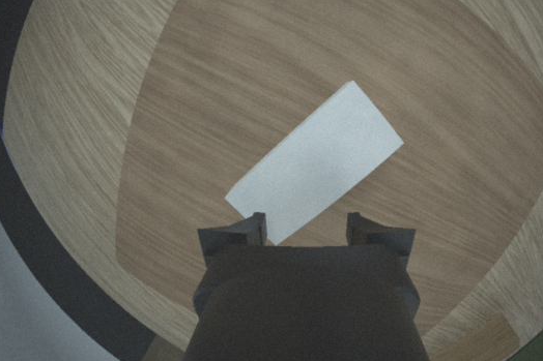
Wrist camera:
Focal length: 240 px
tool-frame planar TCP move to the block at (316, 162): Right: 1 centimetre and up: 4 centimetres
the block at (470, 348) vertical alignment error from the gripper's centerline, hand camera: Down: 27 centimetres
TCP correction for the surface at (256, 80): Left: 4 centimetres and up: 9 centimetres
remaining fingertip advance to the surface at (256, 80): 3 centimetres
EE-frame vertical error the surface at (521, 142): Up: 5 centimetres
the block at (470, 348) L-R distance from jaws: Right: 26 centimetres
